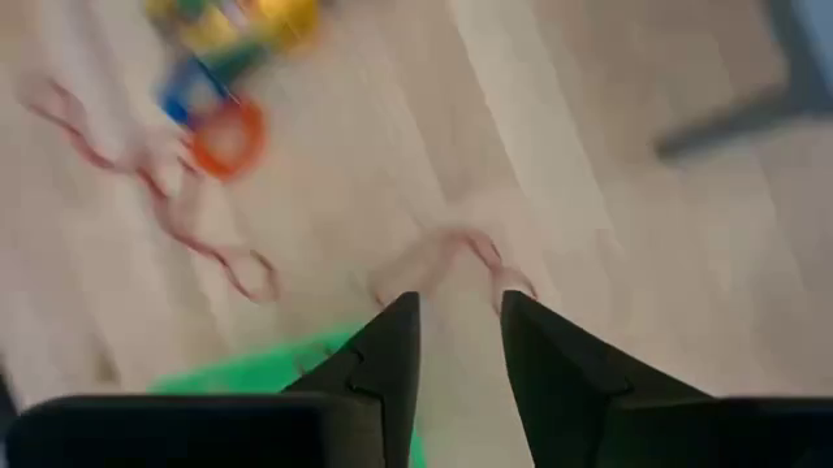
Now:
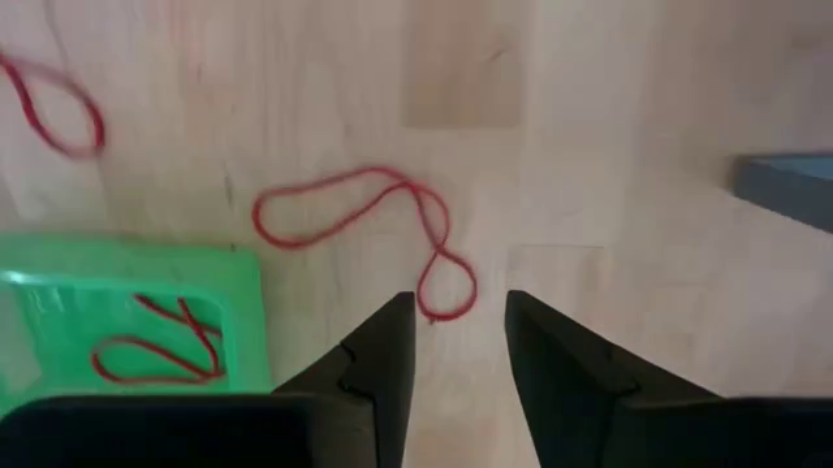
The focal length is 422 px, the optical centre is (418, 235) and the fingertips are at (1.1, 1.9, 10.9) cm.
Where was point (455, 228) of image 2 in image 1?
[502, 253]
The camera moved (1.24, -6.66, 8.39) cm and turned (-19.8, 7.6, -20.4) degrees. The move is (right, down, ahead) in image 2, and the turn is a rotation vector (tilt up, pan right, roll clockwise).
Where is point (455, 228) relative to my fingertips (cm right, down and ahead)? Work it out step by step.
In image 1: (502, 253)
Lens distortion: small
Without the rotation = (502, 253) rotated by (19.8, -7.6, 20.4) degrees = (462, 126)
Parallax in y = 126 - 228 = -102 px
Pixels from centre = 126 - 235 = -109 px
Depth = (focal length * move down - pixels from centre * move ahead) / parallax = (422 * (-6.66) - (-109) * 8.39) / (-102) = (-2810.52 - (-914.51)) / (-102) = -1896.01 / (-102) = 18.6 cm
Right of the camera = (x - centre x) * depth / focal length = (455 - 418) * 18.6 / 422 = 1.6 cm
Down from the camera = (y - centre y) * depth / focal length = (228 - 235) * 18.6 / 422 = -0.3 cm
From the fingertips = (right, down, depth) - fingertips = (1.6, -0.3, 18.6) - (1.1, 1.9, 10.9) = (0.5, -2.2, 7.7) cm
Would closing now pinch that exact spot? no
